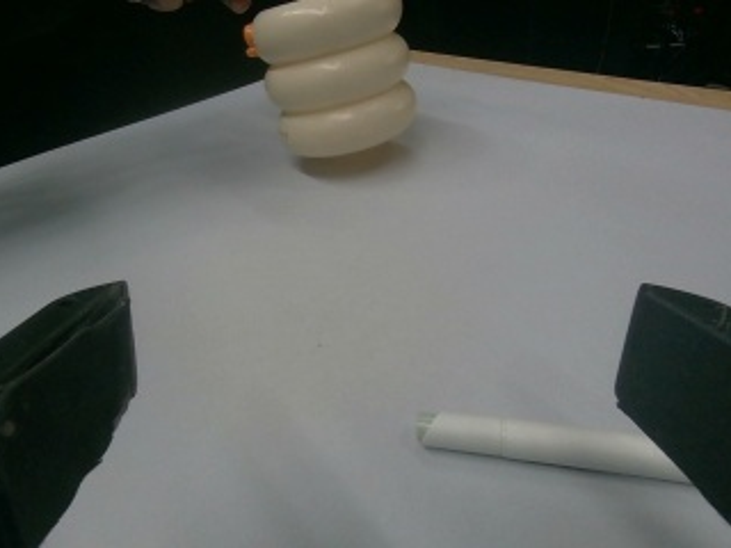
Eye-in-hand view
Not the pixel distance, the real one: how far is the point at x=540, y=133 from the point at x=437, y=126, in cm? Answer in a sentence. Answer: The distance separating the point at x=540, y=133 and the point at x=437, y=126 is roughly 8.0 cm.
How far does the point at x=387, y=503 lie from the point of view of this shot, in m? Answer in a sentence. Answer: The estimated depth of the point at x=387, y=503 from the camera is 0.164 m.
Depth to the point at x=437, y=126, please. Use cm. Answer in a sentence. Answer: From where the picture was taken, the point at x=437, y=126 is about 41.4 cm away.
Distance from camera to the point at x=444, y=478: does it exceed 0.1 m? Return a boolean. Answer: True
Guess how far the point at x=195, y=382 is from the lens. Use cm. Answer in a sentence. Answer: The estimated depth of the point at x=195, y=382 from the camera is 21.5 cm.
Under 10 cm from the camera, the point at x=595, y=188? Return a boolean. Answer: False
